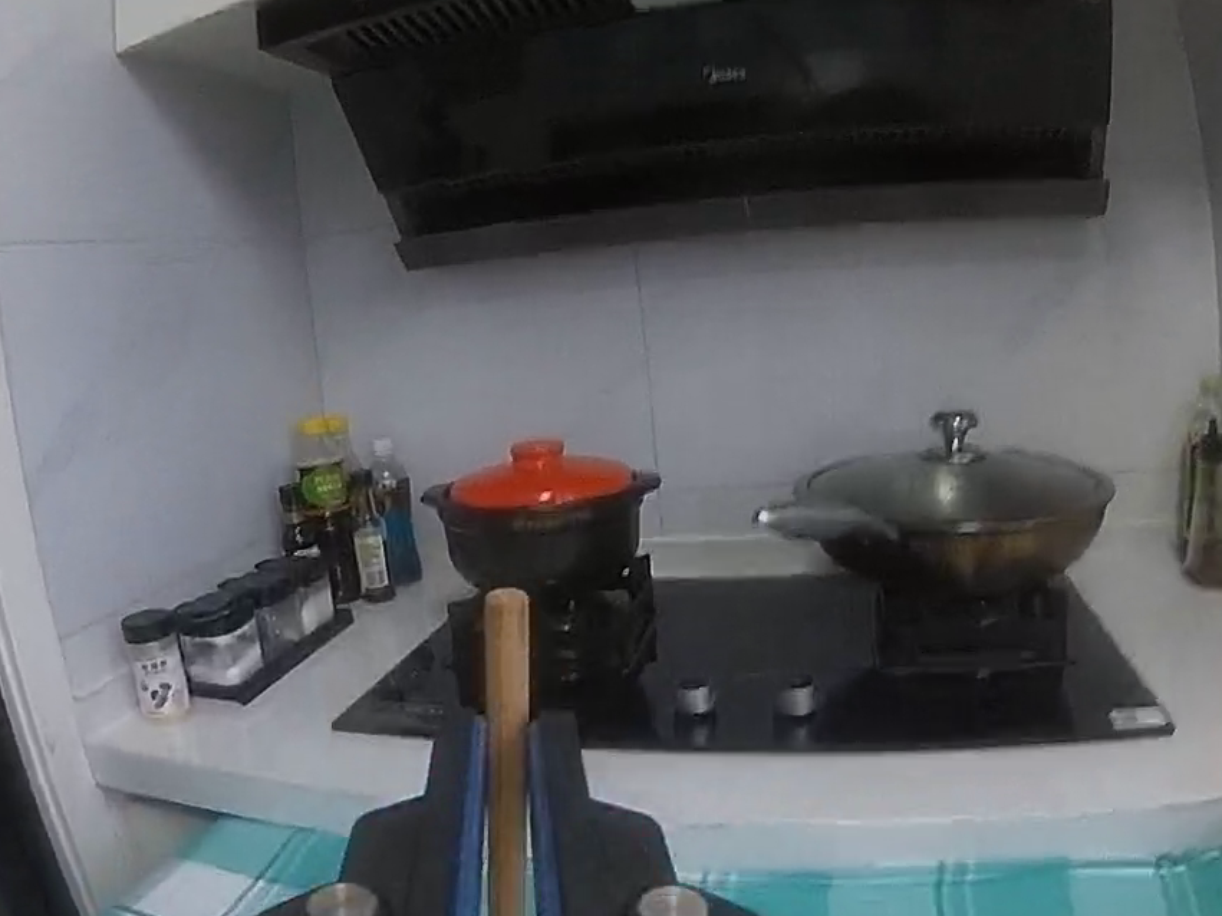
Can you confirm whether the pot at pixel (543,519) is narrower than 13 cm? True or false?
False
right or left: where does the kettle at pixel (1221,480) have to go to get to the pot at pixel (543,519)?
Left
